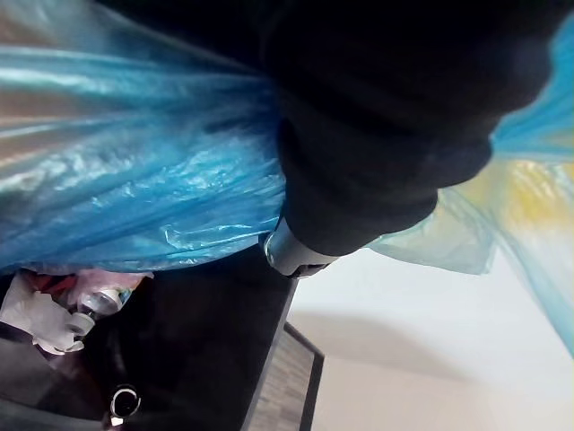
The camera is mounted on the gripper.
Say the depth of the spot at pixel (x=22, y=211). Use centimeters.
~13.1 cm
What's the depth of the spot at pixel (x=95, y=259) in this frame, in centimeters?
~16.6 cm
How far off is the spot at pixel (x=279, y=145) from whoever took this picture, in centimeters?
~12.3 cm
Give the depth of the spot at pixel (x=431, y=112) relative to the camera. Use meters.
~0.078 m
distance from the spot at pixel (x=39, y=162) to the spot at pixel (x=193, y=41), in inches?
~3.4 in
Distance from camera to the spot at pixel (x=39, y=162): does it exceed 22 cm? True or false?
false
